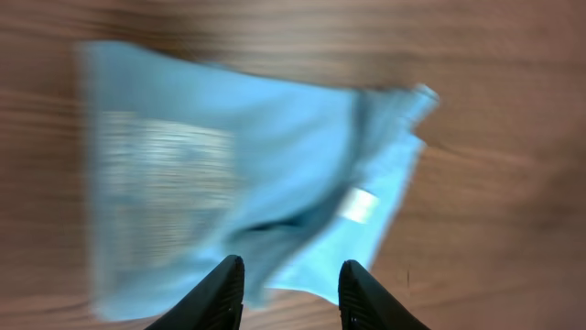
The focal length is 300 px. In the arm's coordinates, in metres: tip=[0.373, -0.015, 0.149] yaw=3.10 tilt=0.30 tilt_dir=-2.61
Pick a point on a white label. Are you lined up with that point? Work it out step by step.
White label: at (361, 202)
Going straight down, the gripper lands at: (244, 152)
Error right in the picture ≈ 0.098 m
Error up in the picture ≈ -0.046 m
Picture right, in the arm's axes = (cos(yaw), sin(yaw)) = (cos(3.10), sin(3.10)) = (-0.999, 0.042)
Picture up, in the arm's axes = (-sin(yaw), cos(yaw)) = (-0.042, -0.999)
Move = error right × picture right + error up × picture up = 0.098 × (-0.999, 0.042) + (-0.046) × (-0.042, -0.999) = (-0.096, 0.050) m
Target = tip + move = (0.373, -0.015) + (-0.096, 0.050) = (0.277, 0.035) m
Distance to move = √((-0.096)² + 0.050²) = 0.108 m
Lined up (within 0.02 m)? 0.108 ≥ 0.02, so no
